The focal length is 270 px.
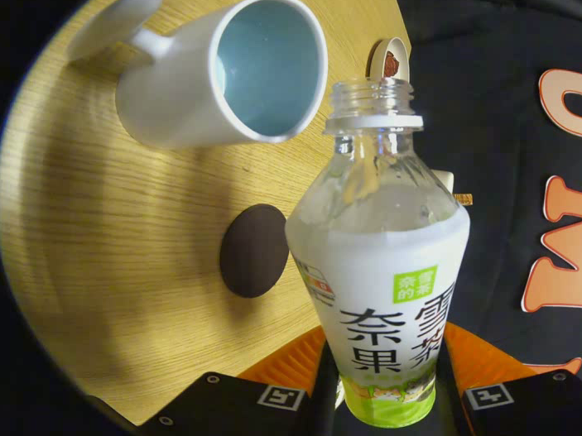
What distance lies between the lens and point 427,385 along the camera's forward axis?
0.097 metres

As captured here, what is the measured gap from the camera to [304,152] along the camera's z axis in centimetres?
31.6

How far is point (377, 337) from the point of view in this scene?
79 mm

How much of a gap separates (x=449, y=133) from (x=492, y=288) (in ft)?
1.299

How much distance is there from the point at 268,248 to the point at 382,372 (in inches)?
8.24

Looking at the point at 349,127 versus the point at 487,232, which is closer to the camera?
the point at 349,127

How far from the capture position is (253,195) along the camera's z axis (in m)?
0.264

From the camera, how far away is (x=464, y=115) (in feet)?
1.541

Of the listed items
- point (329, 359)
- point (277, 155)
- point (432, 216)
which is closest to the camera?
point (432, 216)

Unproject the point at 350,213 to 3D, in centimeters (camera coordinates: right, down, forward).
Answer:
(1.6, -0.1, 7.0)

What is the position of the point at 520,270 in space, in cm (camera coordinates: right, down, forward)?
(42.7, 12.6, 37.4)

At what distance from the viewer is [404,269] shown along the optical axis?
2.51 inches

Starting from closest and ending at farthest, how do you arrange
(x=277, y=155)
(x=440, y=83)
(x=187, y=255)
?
(x=187, y=255) → (x=277, y=155) → (x=440, y=83)

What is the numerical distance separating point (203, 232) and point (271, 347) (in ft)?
0.627

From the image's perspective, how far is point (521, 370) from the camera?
5.9 cm

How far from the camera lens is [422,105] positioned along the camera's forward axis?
53.2 cm

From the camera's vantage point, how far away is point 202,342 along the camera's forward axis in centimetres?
22.2

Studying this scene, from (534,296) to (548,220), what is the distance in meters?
0.184

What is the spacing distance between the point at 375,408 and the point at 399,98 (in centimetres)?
16.3

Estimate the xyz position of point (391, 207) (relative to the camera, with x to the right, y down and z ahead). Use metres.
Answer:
(0.026, -0.003, 0.067)

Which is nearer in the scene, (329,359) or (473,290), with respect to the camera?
(329,359)

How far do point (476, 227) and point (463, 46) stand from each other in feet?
1.858

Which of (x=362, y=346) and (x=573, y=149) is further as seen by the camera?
(x=573, y=149)
